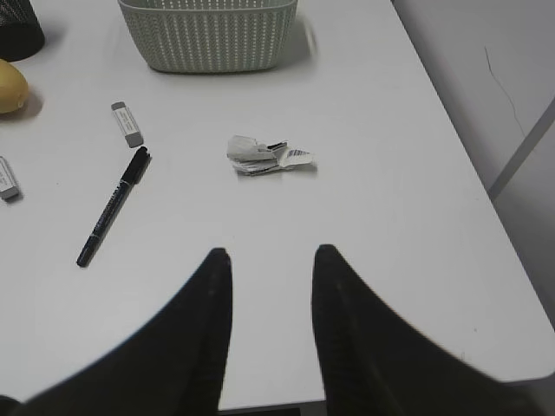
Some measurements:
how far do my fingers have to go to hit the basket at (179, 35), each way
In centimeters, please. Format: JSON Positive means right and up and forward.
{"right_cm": -9, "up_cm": 4, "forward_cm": 39}
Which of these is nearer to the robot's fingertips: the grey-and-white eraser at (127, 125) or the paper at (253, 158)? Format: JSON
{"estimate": "paper"}
